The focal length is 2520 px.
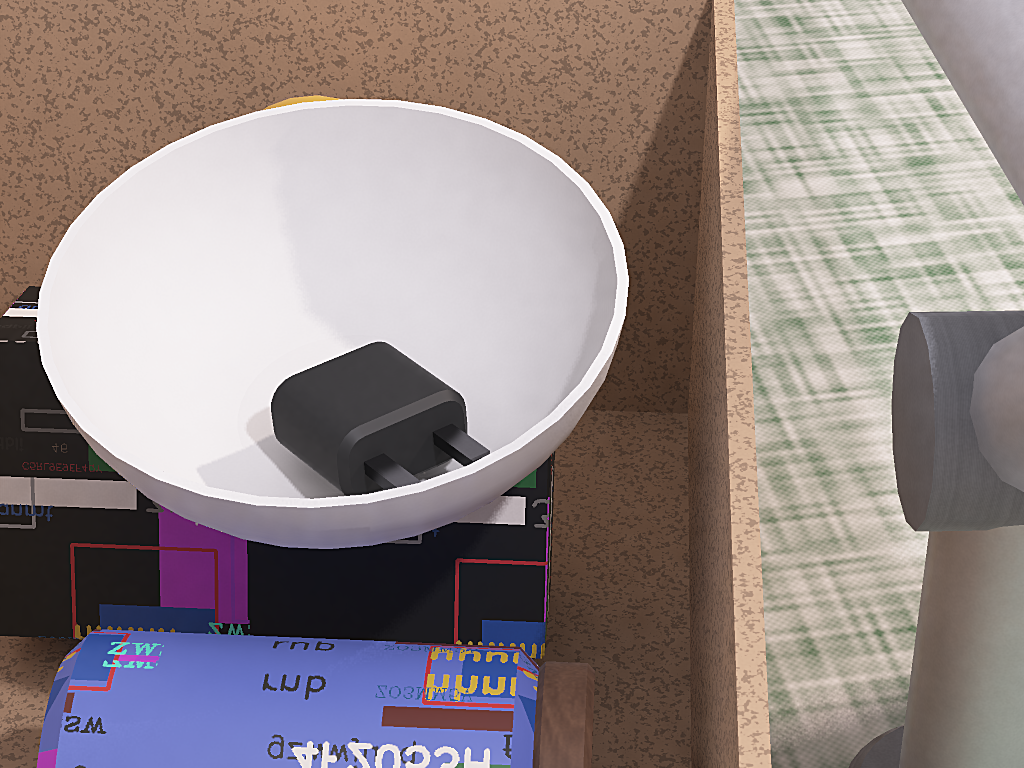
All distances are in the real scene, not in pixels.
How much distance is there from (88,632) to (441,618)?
10.8 cm

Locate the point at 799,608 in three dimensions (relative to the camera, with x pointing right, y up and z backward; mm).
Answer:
(93, -72, -812)

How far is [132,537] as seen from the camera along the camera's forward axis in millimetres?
754

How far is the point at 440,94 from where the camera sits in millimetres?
832

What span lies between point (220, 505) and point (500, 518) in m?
0.139

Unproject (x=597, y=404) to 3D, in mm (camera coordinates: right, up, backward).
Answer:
(31, -7, -898)

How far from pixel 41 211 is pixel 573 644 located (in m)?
0.241

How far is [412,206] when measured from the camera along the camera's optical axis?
73.9 centimetres

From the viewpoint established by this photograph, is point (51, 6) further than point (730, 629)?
Yes

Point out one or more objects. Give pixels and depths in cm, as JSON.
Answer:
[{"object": "plug", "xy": [372, 420], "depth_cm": 66.4}]

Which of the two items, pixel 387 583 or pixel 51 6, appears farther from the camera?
pixel 51 6

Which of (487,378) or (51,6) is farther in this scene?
(51,6)

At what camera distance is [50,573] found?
0.759 m

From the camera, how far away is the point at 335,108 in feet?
2.393

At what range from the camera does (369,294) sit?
740 millimetres

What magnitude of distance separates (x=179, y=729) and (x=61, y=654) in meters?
0.165

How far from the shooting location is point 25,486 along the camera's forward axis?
0.751m

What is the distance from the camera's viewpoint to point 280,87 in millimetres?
834
